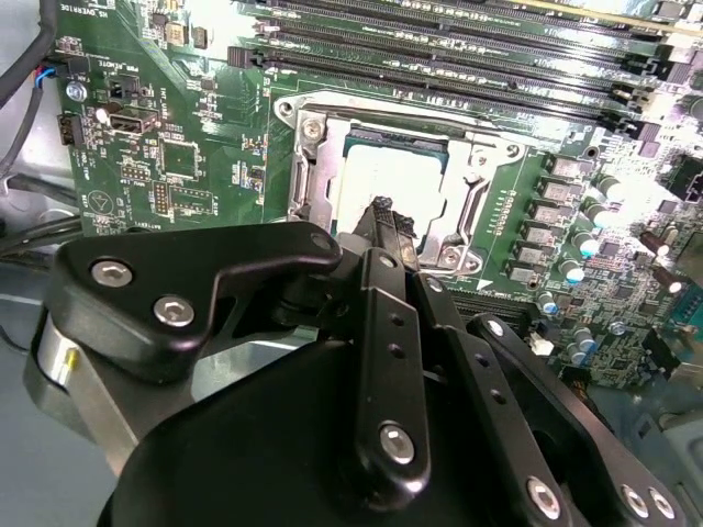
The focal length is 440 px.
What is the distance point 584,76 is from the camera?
0.525ft

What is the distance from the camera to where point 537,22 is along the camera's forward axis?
15.2 centimetres

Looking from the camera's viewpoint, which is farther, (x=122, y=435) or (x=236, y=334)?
(x=236, y=334)

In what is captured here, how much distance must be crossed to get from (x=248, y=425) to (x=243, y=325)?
0.129ft

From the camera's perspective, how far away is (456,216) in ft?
0.621

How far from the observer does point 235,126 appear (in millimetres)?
182

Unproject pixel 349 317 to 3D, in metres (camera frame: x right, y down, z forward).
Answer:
(0.000, 0.013, 0.100)

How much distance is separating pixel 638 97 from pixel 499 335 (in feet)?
0.350

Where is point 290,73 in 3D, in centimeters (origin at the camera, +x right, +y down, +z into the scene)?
(-2.3, -7.3, 16.9)

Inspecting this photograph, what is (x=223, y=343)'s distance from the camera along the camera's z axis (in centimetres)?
9.5

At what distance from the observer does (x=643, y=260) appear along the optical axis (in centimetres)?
19.8

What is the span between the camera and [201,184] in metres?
0.197

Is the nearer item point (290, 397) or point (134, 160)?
point (290, 397)

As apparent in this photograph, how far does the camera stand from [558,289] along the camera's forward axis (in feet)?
0.690

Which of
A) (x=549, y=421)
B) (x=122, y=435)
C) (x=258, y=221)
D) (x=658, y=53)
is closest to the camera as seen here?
(x=122, y=435)

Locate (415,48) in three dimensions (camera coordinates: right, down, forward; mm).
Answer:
(24, -78, 159)

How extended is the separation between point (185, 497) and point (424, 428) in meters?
0.035

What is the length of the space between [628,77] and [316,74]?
0.115 meters

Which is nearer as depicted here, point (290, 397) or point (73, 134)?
point (290, 397)

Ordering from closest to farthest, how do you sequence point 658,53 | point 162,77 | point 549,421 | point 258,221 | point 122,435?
point 122,435 → point 549,421 → point 658,53 → point 162,77 → point 258,221

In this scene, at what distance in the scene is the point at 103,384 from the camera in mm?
66

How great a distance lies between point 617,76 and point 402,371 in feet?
0.489

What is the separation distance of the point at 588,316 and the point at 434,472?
18.2 cm
